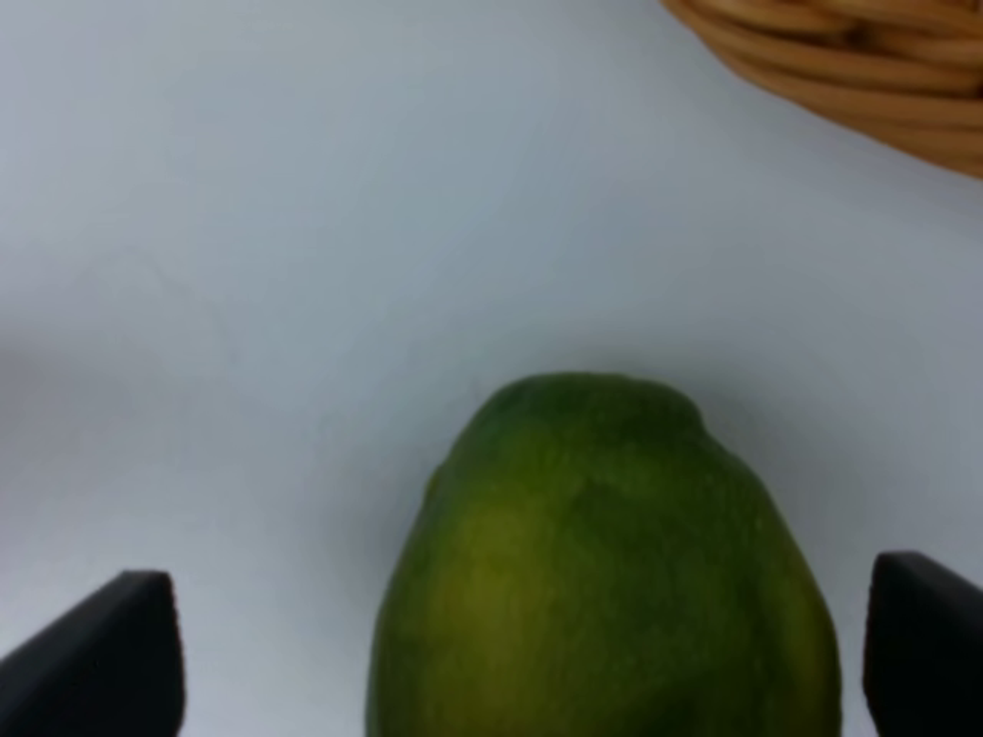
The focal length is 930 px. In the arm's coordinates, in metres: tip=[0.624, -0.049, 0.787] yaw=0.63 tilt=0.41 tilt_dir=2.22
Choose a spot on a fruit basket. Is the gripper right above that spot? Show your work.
Fruit basket: pixel (885, 68)
Going straight down, the gripper lands at: (516, 604)
Error right in the picture ≈ 0.046 m
Error up in the picture ≈ 0.068 m
Picture right, in the arm's axes = (cos(yaw), sin(yaw)) = (cos(0.63), sin(0.63)) = (0.808, 0.589)
Picture up, in the arm's axes = (-sin(yaw), cos(yaw)) = (-0.589, 0.808)
Move = error right * picture right + error up * picture up = 0.046 * (0.808, 0.589) + 0.068 * (-0.589, 0.808) = (-0.003, 0.082) m
Goal = tip + move = (0.624, -0.049) + (-0.003, 0.082) = (0.621, 0.033) m
Length of the move = sqrt((-0.003)^2 + 0.082^2) = 0.082 m
Lined up (within 0.02 m)? 0.082 >= 0.02, so no
